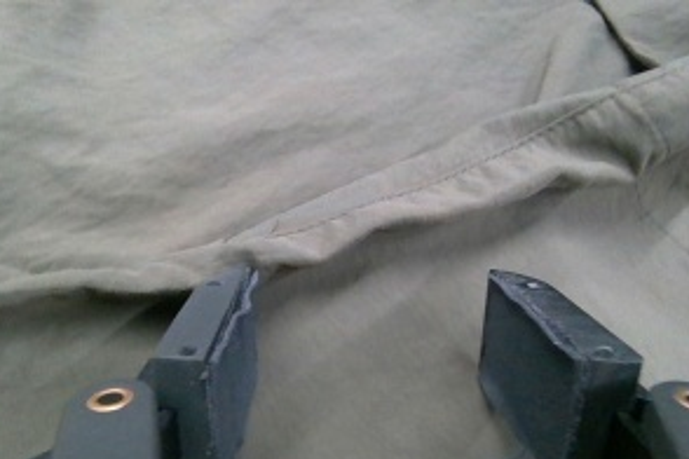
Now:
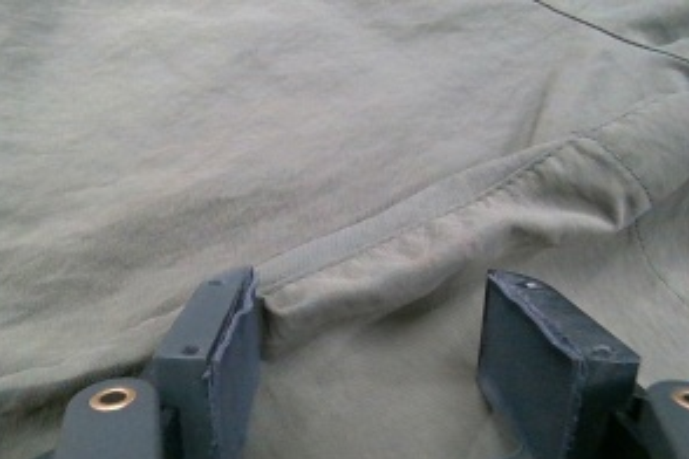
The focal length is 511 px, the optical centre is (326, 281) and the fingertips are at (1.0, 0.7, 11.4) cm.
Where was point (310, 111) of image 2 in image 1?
[341, 61]
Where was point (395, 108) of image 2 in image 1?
[417, 61]
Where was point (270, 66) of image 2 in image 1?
[303, 22]
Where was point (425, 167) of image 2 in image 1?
[446, 112]
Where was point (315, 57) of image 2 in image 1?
[343, 15]
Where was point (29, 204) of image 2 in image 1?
[95, 130]
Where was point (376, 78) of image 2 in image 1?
[399, 35]
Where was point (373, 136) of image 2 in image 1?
[398, 84]
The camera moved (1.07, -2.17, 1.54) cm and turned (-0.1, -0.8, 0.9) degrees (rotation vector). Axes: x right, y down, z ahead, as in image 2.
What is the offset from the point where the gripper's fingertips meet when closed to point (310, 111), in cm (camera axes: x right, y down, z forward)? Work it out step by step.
In image 1: (341, 61)
Lens distortion: small
Corrected for the turn = (341, 61) rotated by (0.1, 0.8, -0.9) degrees = (345, 60)
Parallax in y = 60 − 111 = -51 px
Pixels from centre = 60 − 281 = -221 px
Depth = (focal length × move down − pixels from centre × move ahead) ÷ parallax = (511 × (-2.17) − (-221) × 1.54) ÷ (-51) = (-1108.87 − (-340.34)) ÷ (-51) = -768.53 ÷ (-51) = 15.1 cm
Right of the camera = (x − centre x) × depth ÷ focal length = (310 − 326) × 15.1 ÷ 511 = -0.5 cm
Down from the camera = (y − centre y) × depth ÷ focal length = (111 − 281) × 15.1 ÷ 511 = -5.0 cm
From the fingertips = (right, down, depth) − fingertips = (-0.5, -5.0, 15.1) − (1.0, 0.7, 11.4) = (-1.5, -5.7, 3.7) cm
If I closed now, would that point be between the fingertips? no
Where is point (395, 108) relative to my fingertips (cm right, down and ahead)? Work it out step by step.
In image 1: (417, 61)
Lens distortion: small
Corrected for the turn = (417, 61) rotated by (0.1, 0.8, -0.9) degrees = (421, 58)
Parallax in y = 58 − 108 = -50 px
Pixels from centre = 58 − 281 = -223 px
Depth = (focal length × move down − pixels from centre × move ahead) ÷ parallax = (511 × (-2.17) − (-223) × 1.54) ÷ (-50) = (-1108.87 − (-343.42)) ÷ (-50) = -765.45 ÷ (-50) = 15.3 cm
Right of the camera = (x − centre x) × depth ÷ focal length = (395 − 326) × 15.3 ÷ 511 = 2.1 cm
Down from the camera = (y − centre y) × depth ÷ focal length = (108 − 281) × 15.3 ÷ 511 = -5.2 cm
From the fingertips = (right, down, depth) − fingertips = (2.1, -5.2, 15.3) − (1.0, 0.7, 11.4) = (1.1, -5.9, 3.9) cm
If I closed now, would that point be between the fingertips? no
